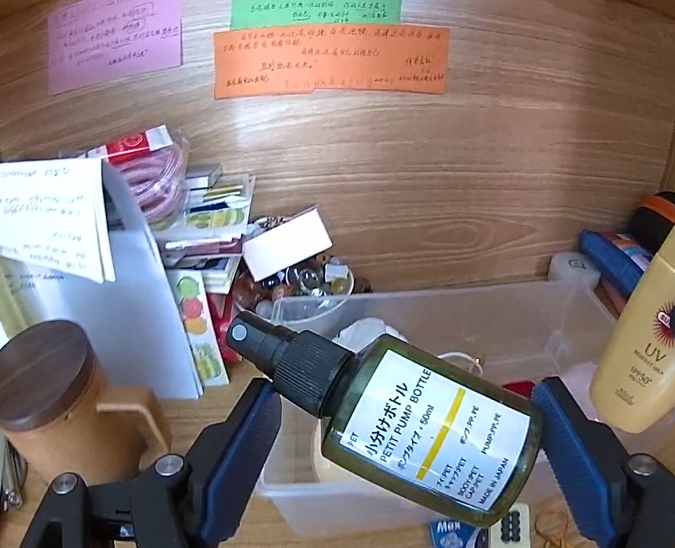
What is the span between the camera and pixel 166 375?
12.22 inches

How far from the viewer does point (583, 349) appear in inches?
11.66

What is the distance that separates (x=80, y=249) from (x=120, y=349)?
0.126 metres

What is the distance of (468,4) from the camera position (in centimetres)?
29.1

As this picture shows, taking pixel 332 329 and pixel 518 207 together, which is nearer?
pixel 332 329

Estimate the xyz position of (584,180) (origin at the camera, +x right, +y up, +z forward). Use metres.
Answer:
(0.280, 0.111, 0.392)

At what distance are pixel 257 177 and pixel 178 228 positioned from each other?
116 mm

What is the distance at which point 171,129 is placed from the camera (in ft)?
1.102

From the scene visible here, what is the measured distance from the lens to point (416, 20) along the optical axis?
0.985 ft

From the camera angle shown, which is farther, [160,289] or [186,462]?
[160,289]

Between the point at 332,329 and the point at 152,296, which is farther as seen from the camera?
the point at 332,329

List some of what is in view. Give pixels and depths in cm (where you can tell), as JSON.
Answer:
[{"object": "green pump spray bottle", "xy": [428, 432], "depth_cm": 8.8}, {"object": "brown lidded mug", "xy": [48, 406]}, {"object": "white file stand", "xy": [133, 327], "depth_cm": 28.7}, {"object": "domino tile", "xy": [510, 530], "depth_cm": 18.3}]

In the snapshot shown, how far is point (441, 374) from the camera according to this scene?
0.097m

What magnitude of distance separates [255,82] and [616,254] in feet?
1.346

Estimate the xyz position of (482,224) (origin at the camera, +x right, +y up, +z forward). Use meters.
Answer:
(0.156, 0.054, 0.414)

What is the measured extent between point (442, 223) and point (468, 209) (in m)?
0.032

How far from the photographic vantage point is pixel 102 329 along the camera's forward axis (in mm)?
287

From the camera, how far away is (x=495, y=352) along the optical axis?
338 millimetres
